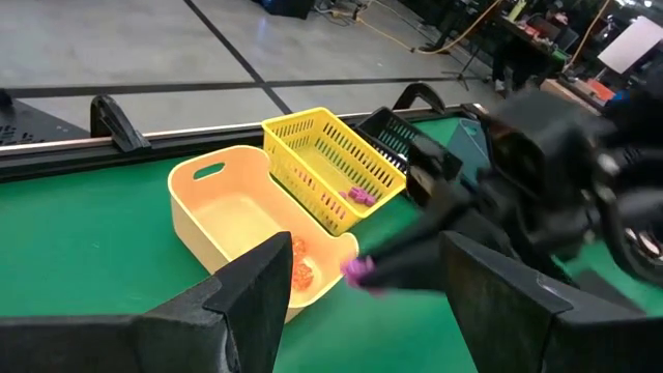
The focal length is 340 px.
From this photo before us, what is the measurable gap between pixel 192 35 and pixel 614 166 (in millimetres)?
2504

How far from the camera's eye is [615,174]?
0.573 ft

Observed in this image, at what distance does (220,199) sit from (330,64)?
2.69 meters

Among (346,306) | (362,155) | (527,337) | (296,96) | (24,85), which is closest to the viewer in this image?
(527,337)

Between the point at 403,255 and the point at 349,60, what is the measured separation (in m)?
3.10

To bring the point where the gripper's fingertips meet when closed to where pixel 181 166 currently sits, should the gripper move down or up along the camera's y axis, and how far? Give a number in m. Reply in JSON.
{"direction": "up", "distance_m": 0.038}

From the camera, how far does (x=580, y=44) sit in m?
3.38

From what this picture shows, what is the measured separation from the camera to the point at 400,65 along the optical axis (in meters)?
3.53

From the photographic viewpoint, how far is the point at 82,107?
1404mm

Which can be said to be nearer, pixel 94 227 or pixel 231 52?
pixel 94 227

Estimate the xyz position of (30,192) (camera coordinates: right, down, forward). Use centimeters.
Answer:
(-24.3, 0.2, 26.5)

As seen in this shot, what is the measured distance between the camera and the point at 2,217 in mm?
244

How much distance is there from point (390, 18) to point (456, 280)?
531.7 centimetres

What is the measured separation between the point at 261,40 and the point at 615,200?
9.071ft

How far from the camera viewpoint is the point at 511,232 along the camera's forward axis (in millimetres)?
190

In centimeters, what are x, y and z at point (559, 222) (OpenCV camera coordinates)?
(12.4, 1.8, 18.3)

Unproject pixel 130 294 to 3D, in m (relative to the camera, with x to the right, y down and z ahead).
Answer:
(-0.149, 0.077, 0.242)

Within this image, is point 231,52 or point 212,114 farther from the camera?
point 231,52

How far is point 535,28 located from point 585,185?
166.98 inches

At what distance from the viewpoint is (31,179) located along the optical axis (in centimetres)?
27.3

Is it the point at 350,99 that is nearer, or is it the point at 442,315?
the point at 442,315

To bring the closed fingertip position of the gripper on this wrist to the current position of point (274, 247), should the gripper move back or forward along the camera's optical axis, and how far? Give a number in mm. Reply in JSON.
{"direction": "back", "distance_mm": 18}

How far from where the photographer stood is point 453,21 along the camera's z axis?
435.7 centimetres

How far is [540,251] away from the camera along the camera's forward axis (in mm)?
187

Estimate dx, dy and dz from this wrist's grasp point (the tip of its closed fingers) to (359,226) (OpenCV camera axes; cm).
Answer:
(2.0, 2.5, 29.0)

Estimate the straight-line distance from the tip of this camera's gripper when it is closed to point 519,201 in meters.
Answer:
0.12

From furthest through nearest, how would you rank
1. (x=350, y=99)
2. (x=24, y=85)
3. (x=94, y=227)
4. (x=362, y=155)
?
(x=350, y=99) > (x=24, y=85) > (x=362, y=155) > (x=94, y=227)
